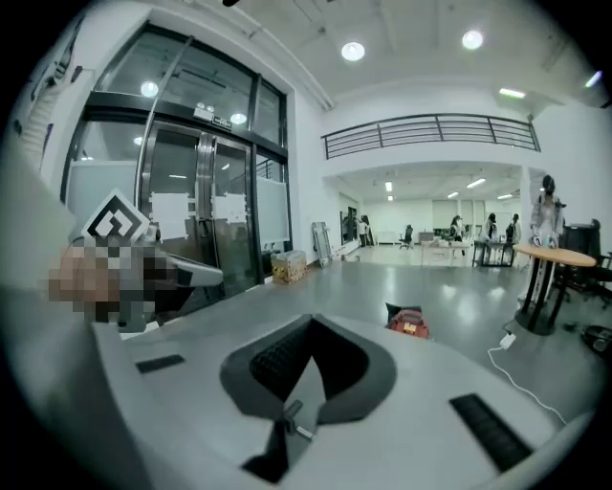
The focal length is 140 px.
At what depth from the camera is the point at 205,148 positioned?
1.545m

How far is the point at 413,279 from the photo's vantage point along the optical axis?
90.67 inches

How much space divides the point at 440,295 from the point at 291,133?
425.2 centimetres

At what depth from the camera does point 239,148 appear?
6.589ft

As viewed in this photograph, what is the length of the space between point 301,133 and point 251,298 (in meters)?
3.661

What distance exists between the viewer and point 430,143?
92.83 inches

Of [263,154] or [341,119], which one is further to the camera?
[341,119]

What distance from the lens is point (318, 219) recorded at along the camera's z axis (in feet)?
12.346

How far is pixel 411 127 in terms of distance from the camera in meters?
2.587

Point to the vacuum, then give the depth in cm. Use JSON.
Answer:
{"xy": [410, 324], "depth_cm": 66.3}

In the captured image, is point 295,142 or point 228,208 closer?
point 228,208

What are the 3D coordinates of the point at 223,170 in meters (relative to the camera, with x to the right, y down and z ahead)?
(-1.328, -1.085, 1.841)

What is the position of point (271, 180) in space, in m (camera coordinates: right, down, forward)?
(-0.823, -1.269, 2.735)

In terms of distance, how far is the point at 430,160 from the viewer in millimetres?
2445

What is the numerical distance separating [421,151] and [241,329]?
4.603 meters

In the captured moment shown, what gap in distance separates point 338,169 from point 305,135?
4.060 ft

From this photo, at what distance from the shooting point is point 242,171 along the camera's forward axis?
212.0 cm

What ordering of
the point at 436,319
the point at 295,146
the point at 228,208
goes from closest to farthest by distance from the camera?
1. the point at 436,319
2. the point at 228,208
3. the point at 295,146

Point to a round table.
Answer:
(550, 257)
